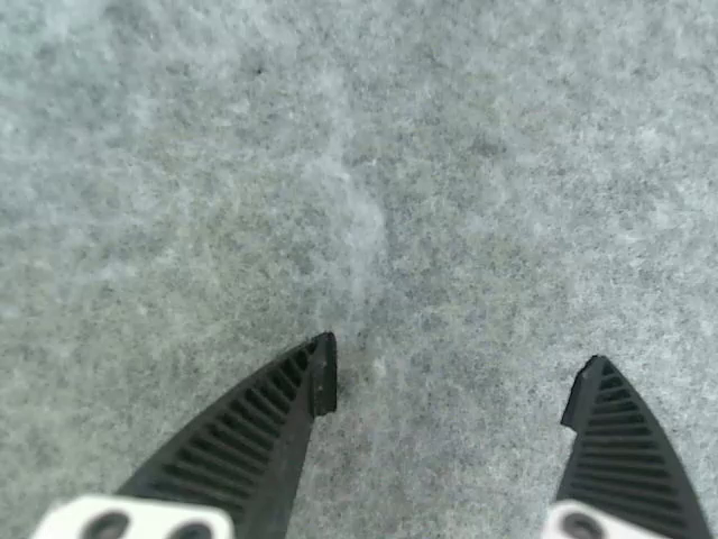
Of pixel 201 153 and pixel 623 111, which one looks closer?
pixel 201 153

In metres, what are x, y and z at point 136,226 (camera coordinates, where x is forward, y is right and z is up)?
(0.119, -0.055, 0.010)

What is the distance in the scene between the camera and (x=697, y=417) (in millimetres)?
159

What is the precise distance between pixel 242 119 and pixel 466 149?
60mm

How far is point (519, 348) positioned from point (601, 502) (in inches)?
2.50

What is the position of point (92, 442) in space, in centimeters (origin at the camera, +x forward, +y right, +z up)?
(11.6, -6.3, -3.9)

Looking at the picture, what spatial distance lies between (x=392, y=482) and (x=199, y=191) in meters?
0.089

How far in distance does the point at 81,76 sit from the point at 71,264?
0.043 meters

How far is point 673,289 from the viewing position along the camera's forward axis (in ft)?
0.518

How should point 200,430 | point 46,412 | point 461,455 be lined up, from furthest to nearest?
point 461,455 > point 46,412 > point 200,430

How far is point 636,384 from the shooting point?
154mm

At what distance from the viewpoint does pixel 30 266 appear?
0.114 meters

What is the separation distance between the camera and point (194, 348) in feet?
0.399

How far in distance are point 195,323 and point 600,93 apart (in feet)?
0.434

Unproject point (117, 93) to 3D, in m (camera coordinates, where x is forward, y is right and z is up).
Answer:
(0.118, -0.059, 0.041)

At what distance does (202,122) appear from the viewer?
123 millimetres

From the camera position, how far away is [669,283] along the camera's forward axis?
0.516 feet

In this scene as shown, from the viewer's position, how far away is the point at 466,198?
0.461 feet

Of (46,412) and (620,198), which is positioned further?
(620,198)

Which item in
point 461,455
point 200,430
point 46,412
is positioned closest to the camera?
point 200,430

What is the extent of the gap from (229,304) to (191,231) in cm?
2.0

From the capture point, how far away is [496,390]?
0.467 feet

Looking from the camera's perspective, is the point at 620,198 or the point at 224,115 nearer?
the point at 224,115
